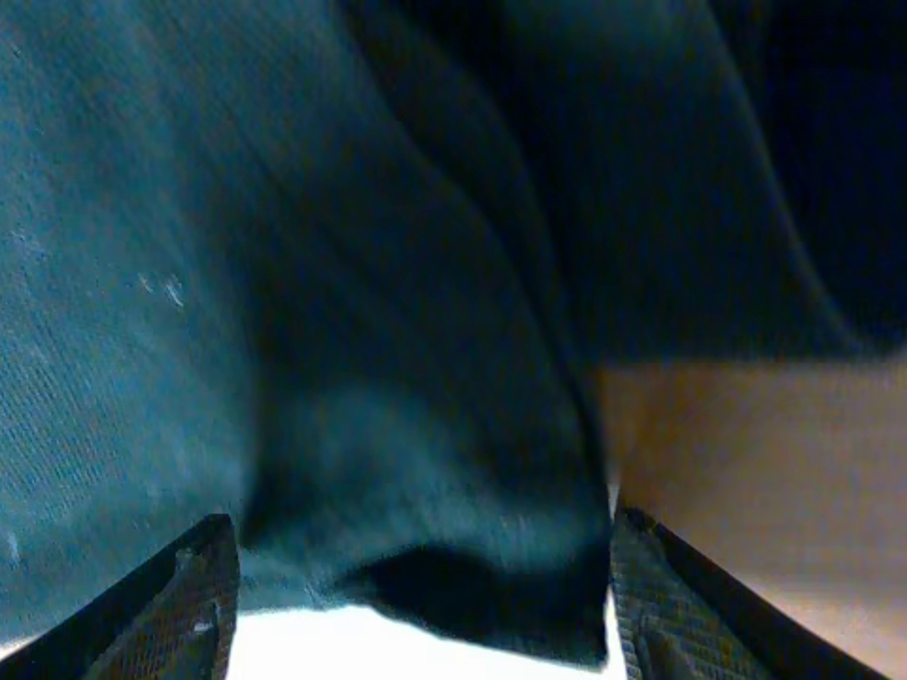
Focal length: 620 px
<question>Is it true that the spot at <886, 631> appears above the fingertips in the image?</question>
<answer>No.</answer>
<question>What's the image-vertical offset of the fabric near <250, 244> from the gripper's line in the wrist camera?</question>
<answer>Up 4.5 cm.</answer>
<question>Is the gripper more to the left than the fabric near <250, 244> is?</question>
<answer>No.</answer>
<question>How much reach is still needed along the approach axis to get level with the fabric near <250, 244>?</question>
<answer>About 2.0 cm.</answer>
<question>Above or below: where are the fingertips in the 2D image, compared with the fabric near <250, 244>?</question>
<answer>Below.</answer>
